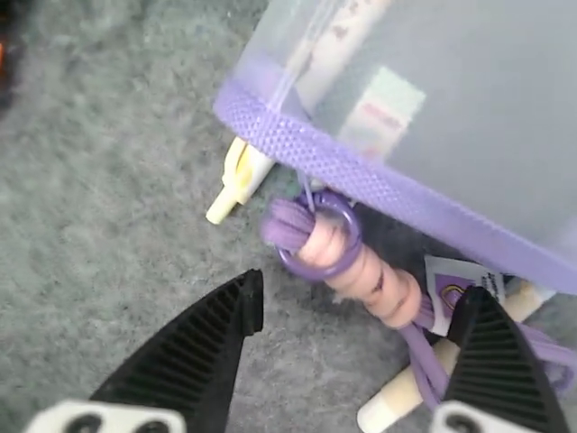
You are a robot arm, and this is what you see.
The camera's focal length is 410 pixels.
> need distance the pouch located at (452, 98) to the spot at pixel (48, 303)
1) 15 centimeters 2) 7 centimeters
1
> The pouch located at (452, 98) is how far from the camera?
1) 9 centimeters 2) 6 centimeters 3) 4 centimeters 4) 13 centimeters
4
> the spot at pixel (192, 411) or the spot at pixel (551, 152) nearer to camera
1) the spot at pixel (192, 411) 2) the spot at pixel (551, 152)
1
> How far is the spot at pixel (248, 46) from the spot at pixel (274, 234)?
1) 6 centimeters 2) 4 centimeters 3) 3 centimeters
1
